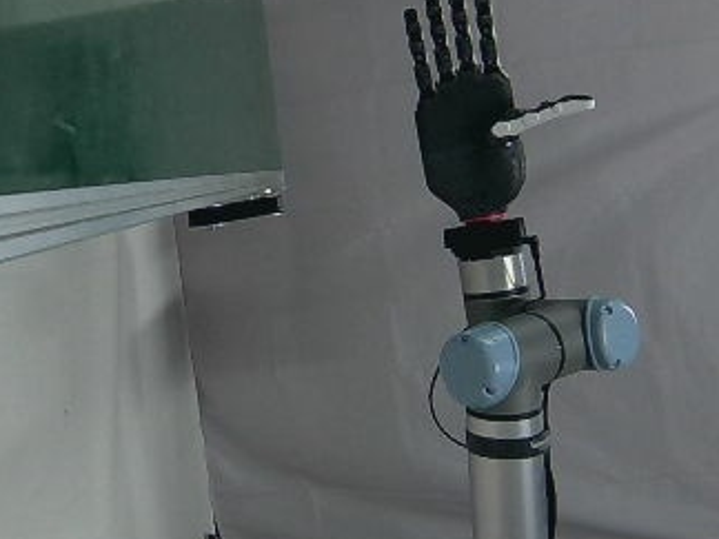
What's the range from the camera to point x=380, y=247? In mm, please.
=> 1490 millimetres.
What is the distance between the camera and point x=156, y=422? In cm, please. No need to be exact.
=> 127 centimetres.
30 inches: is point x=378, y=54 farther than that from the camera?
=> Yes.
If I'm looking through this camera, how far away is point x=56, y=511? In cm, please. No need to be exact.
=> 87 centimetres.
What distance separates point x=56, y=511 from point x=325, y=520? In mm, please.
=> 733 millimetres.
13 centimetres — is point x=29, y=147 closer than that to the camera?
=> No.
